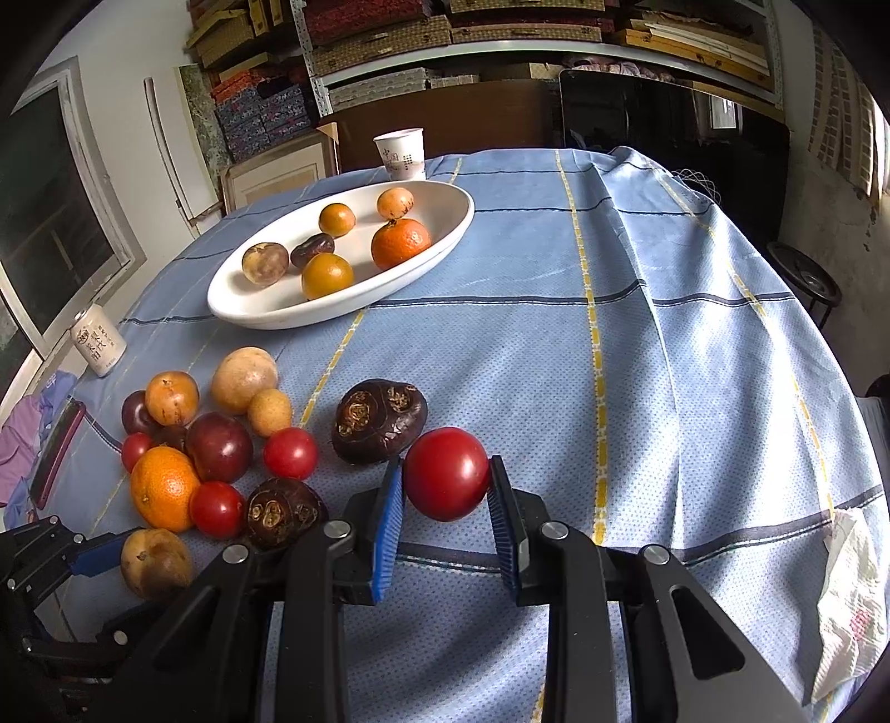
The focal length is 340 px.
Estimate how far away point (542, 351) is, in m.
0.19
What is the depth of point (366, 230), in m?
0.33
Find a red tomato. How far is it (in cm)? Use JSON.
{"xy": [446, 465], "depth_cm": 11.0}
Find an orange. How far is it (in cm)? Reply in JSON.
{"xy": [165, 480], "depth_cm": 12.4}
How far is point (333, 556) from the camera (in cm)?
6.9
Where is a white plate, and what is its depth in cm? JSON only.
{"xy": [443, 207], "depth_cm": 30.7}
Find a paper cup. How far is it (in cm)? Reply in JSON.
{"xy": [400, 149], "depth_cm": 40.0}
